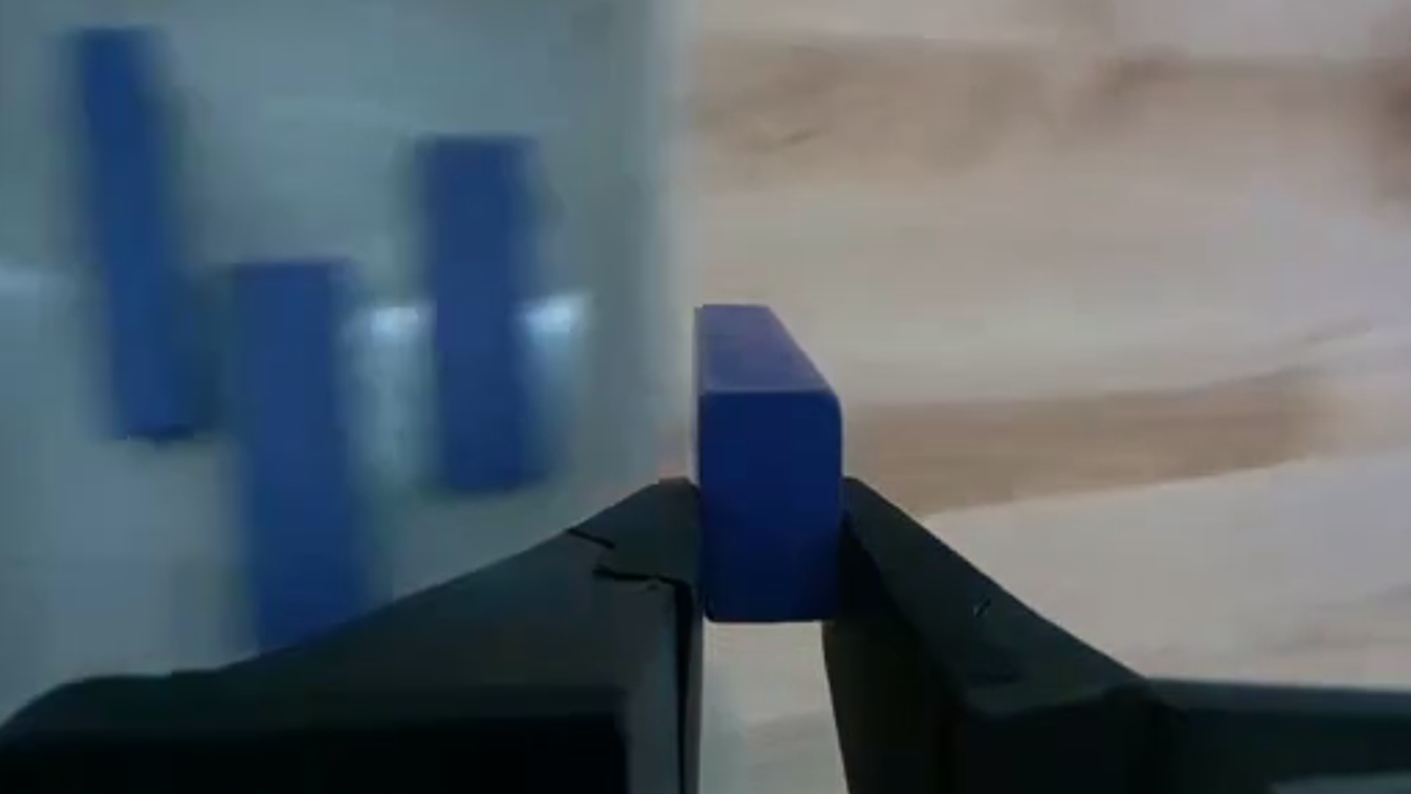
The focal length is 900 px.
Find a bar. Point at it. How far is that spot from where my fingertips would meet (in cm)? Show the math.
Where the fingertips would meet: pixel (750, 528), depth ~ 11.0 cm
Bar: pixel (767, 499), depth ~ 9.3 cm
Forward = object depth - fingertip depth = 9.3 - 11.0 = -1.7 cm
Right of the fingertips ~ 0.0 cm
Down from the fingertips ~ -0.6 cm
Distance = sqrt(forward**2 + right**2 + down**2) = sqrt((-1.7)**2 + 0.0**2 + (-0.6)**2) = 1.8 cm
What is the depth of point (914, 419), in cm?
24.2
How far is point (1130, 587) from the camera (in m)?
0.256
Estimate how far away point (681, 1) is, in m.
0.236
